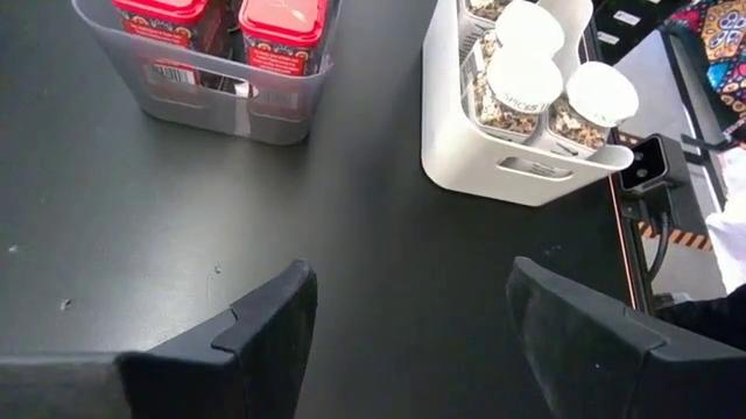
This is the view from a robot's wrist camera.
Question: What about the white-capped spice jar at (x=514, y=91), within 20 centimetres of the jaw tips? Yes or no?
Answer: yes

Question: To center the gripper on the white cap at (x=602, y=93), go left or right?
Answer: Right, that's it.

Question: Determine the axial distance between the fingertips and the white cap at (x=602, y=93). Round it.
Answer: The white cap at (x=602, y=93) is 0.15 metres ahead.

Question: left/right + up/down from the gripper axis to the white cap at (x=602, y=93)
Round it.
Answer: To line the gripper up with the white cap at (x=602, y=93) in its own frame, it should move 0.13 metres to the right and 0.05 metres up.

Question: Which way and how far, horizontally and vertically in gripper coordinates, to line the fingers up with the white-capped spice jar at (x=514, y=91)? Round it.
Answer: You'd move 0.07 metres to the right and 0.05 metres up.

